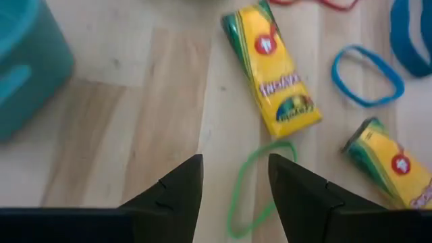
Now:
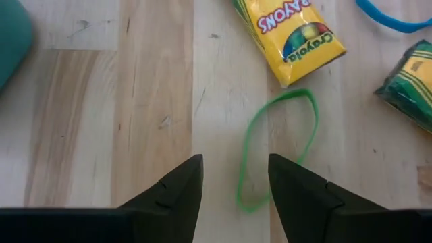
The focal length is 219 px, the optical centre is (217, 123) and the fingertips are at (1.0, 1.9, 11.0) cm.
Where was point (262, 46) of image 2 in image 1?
[261, 105]
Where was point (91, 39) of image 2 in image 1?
[120, 76]
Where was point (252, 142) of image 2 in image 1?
[243, 180]
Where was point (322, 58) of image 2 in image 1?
[304, 123]
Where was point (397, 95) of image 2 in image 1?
[355, 156]
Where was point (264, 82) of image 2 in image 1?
[258, 132]
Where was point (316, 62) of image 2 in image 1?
[300, 125]
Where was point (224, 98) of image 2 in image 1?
[225, 141]
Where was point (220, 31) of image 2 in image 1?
[228, 85]
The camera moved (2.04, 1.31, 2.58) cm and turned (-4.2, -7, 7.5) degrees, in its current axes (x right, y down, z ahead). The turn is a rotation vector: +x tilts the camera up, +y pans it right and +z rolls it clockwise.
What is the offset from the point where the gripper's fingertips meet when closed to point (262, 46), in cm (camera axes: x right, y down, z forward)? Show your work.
Match in image 1: (261, 105)
Lens distortion: small
With the camera's turn undone = (261, 105) rotated by (4.2, 7, -7.5) degrees = (286, 80)
Parallax in y = 80 − 46 = 34 px
Pixels from centre = 80 − 123 = -43 px
Depth = (focal length × move down − pixels from centre × move ahead) / parallax = (219 × 1.31 − (-43) × 2.58) / 34 = (286.89 − (-110.94)) / 34 = 397.83 / 34 = 11.7 cm
Right of the camera = (x − centre x) × depth / focal length = (262 − 217) × 11.7 / 219 = 2.4 cm
Down from the camera = (y − centre y) × depth / focal length = (46 − 123) × 11.7 / 219 = -4.1 cm
From the fingertips = (right, down, depth) − fingertips = (2.4, -4.1, 11.7) − (1.0, 1.9, 11.0) = (1.4, -6.0, 0.7) cm
Between the fingers? no
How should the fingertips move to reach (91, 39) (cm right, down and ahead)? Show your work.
Match in image 1: (120, 76)
Lens distortion: small
With the camera's turn undone = (120, 76) rotated by (4.2, 7, -7.5) degrees = (143, 73)
Parallax in x = 143 − 91 = 52 px
Pixels from centre = 143 − 217 = -74 px
Depth = (focal length × move right − pixels from centre × move ahead) / parallax = (219 × 2.04 − (-74) × 2.58) / 52 = (446.76 − (-190.92)) / 52 = 637.68 / 52 = 12.3 cm
Right of the camera = (x − centre x) × depth / focal length = (91 − 217) × 12.3 / 219 = -7.1 cm
Down from the camera = (y − centre y) × depth / focal length = (39 − 123) × 12.3 / 219 = -4.7 cm
From the fingertips = (right, down, depth) − fingertips = (-7.1, -4.7, 12.3) − (1.0, 1.9, 11.0) = (-8.1, -6.6, 1.3) cm
Between the fingers? no
